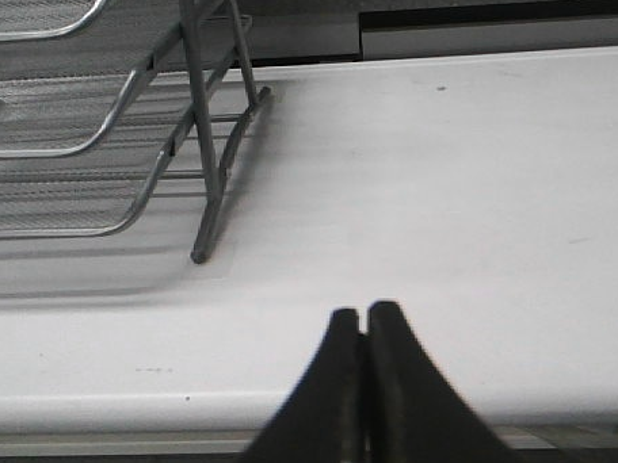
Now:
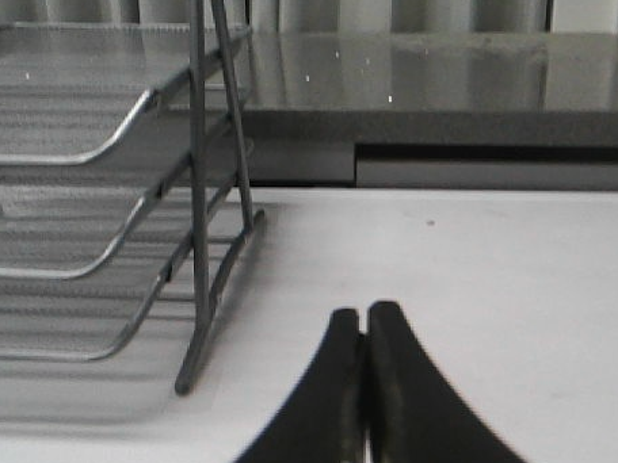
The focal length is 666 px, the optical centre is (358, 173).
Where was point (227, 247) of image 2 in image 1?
[232, 124]
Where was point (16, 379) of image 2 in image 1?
[36, 260]
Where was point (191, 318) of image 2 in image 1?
[202, 194]
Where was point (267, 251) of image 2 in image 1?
[275, 127]
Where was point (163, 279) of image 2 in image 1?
[166, 154]
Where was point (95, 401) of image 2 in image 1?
[115, 274]
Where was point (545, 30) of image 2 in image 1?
out of view
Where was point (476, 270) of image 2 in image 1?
[489, 131]
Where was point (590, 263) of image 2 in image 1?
[607, 116]
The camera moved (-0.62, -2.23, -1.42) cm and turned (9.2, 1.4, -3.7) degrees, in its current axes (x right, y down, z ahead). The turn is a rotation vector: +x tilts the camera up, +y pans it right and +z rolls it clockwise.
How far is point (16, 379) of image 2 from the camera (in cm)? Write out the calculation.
In image 1: (36, 260)
Lens distortion: small
With the camera's turn undone = (36, 260) rotated by (-9.2, -1.4, 3.7) degrees = (-4, 351)
Parallax in y = 351 - 379 = -28 px
Pixels from centre = 351 - 173 = 178 px
Depth = (focal length * move down - pixels from centre * move ahead) / parallax = (666 * (-2.23) - 178 * (-1.42)) / (-28) = (-1485.18 - (-252.76)) / (-28) = -1232.42 / (-28) = 44.0 cm
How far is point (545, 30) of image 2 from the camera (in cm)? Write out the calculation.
In image 1: out of view, so can't triangulate
Depth by eye ~ 130.7 cm
